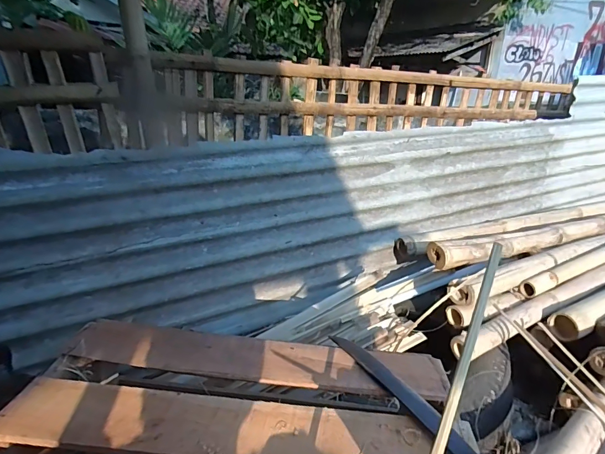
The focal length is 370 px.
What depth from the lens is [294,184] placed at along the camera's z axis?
1055mm

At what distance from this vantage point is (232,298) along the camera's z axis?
1052mm

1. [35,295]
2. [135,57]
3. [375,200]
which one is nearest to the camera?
[35,295]

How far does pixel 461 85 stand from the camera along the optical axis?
1.390 m

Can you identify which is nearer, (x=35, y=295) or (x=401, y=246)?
(x=35, y=295)

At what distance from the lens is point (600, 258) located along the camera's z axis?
1.085 metres

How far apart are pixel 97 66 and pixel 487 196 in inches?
52.37

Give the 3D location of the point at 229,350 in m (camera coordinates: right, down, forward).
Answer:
(-0.110, 0.190, 0.577)

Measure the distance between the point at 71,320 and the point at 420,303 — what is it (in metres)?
0.907

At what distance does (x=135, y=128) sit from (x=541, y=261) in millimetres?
1225

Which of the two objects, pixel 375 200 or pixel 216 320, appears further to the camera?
pixel 375 200

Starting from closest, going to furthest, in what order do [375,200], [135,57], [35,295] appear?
[35,295], [135,57], [375,200]

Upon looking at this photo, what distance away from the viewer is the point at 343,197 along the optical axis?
1128 millimetres

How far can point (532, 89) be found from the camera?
1536 mm

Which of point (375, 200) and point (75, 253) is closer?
point (75, 253)

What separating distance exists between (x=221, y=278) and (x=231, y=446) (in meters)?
0.630

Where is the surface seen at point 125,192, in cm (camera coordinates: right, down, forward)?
(-42.0, -8.4, 91.4)

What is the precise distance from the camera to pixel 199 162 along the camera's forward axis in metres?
0.957

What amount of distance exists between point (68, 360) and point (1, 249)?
0.442 meters

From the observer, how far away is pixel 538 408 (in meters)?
0.931

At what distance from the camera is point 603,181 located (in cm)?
161.6

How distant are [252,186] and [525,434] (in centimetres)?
88.9

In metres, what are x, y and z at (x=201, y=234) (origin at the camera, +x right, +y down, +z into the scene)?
(-0.262, 0.019, 0.990)
